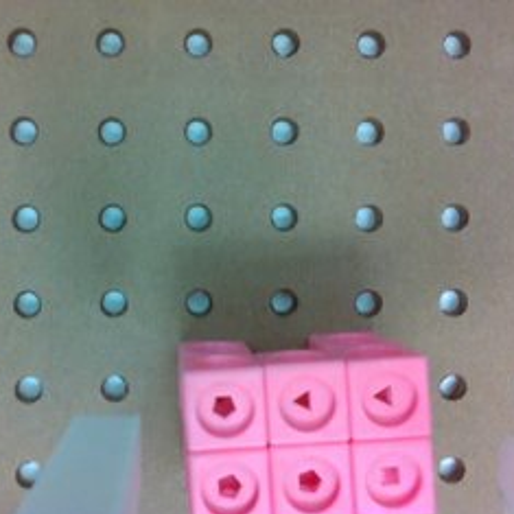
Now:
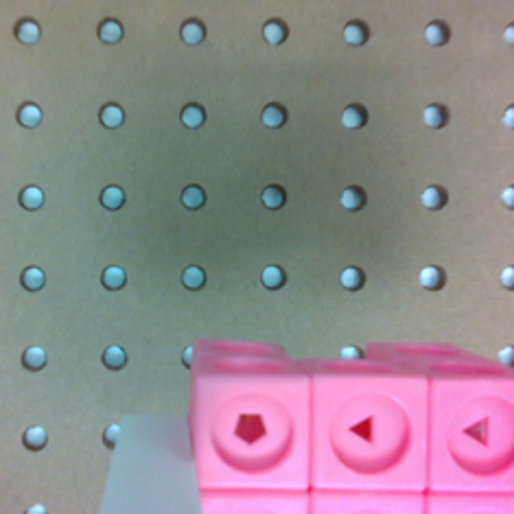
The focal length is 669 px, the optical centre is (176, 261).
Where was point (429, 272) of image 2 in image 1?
[449, 296]
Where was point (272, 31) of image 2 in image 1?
[282, 43]
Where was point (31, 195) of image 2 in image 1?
[26, 216]
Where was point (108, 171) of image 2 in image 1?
[108, 190]
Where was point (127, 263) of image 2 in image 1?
[128, 288]
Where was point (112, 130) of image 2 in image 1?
[112, 147]
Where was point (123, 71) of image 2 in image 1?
[124, 84]
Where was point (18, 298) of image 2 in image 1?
[12, 325]
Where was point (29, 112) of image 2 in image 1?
[24, 128]
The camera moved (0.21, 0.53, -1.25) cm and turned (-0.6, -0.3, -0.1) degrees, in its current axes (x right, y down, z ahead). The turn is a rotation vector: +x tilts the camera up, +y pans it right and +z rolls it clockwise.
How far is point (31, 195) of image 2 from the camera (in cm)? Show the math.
Same point in image 1: (26, 216)
Lens distortion: small
Corrected for the turn = (26, 216) rotated by (0.6, 0.3, 0.1) degrees = (30, 209)
Parallax in y = 209 − 195 = 14 px
Pixels from centre = 209 − 261 = -52 px
Depth = (focal length × move down − pixels from centre × move ahead) ÷ parallax = (669 × 0.53 − (-52) × (-1.25)) ÷ 14 = (354.57 − 65) ÷ 14 = 289.57 ÷ 14 = 20.7 cm
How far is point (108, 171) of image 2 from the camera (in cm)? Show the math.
Same point in image 1: (108, 190)
Lens distortion: small
Corrected for the turn = (108, 190) rotated by (0.6, 0.3, 0.1) degrees = (112, 183)
Parallax in y = 183 − 171 = 12 px
Pixels from centre = 183 − 261 = -78 px
Depth = (focal length × move down − pixels from centre × move ahead) ÷ parallax = (669 × 0.53 − (-78) × (-1.25)) ÷ 12 = (354.57 − 97.5) ÷ 12 = 257.07 ÷ 12 = 21.4 cm
